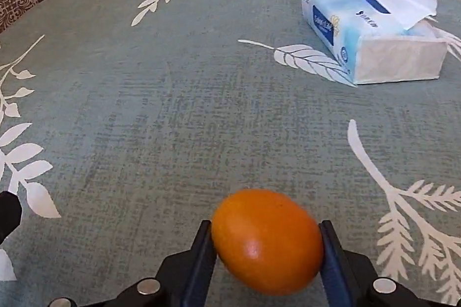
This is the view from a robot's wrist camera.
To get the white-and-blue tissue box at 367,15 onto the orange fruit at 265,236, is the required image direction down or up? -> Down.
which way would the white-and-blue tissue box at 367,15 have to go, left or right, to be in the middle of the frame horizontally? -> Left.
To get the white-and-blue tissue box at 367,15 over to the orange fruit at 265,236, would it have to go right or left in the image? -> Left.
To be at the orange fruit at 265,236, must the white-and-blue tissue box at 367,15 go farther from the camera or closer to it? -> Closer.
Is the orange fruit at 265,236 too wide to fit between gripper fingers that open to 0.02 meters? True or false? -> True.
